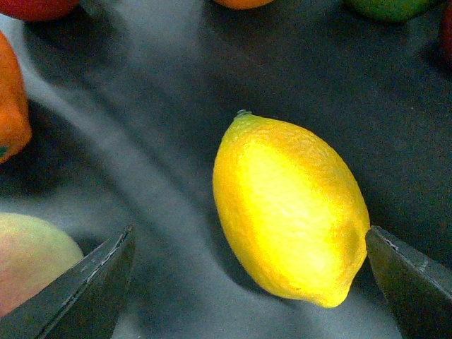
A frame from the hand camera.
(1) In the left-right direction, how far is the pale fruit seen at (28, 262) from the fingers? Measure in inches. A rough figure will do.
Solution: Roughly 3 in left for the pale fruit seen at (28, 262).
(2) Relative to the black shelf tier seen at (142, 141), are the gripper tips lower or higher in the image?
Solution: In the image, the gripper tips appear lower than the black shelf tier seen at (142, 141).
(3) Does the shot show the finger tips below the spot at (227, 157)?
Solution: Yes.
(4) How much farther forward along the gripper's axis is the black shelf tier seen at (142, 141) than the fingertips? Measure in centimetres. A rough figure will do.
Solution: Something like 9 cm.
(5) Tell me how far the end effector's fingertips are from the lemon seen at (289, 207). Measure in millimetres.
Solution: roughly 19 mm
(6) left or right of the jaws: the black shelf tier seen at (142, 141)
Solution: For the black shelf tier seen at (142, 141), it's left.
